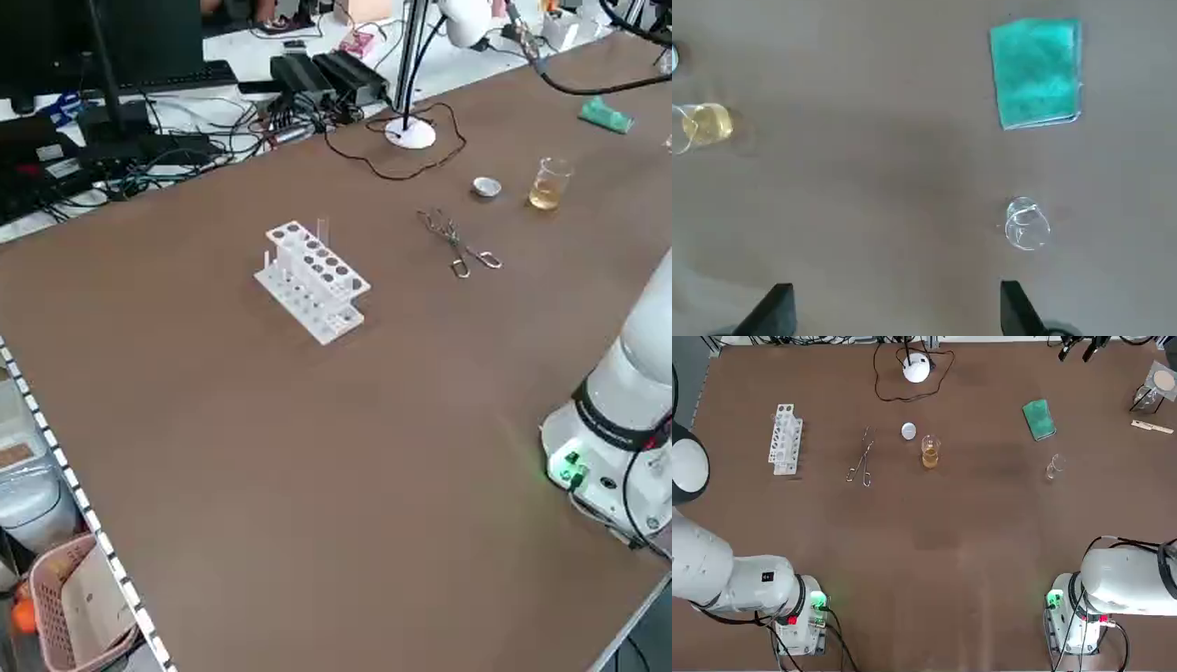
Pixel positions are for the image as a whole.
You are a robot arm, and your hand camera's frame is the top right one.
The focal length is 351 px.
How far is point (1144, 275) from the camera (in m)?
0.530
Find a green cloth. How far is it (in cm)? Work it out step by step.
Location: (1036, 74)
Edge pixels: (1033, 18), (1045, 125)
Size in pixels = √((1045 - 1033)² + (125 - 18)²) = 108 px
Physical size ≈ 14.8 cm
Depth = focal length · physical size / size in pixels = 351 · 14.8 / 108 = 48.1 cm
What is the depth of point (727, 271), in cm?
70.5
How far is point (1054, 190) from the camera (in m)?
0.531
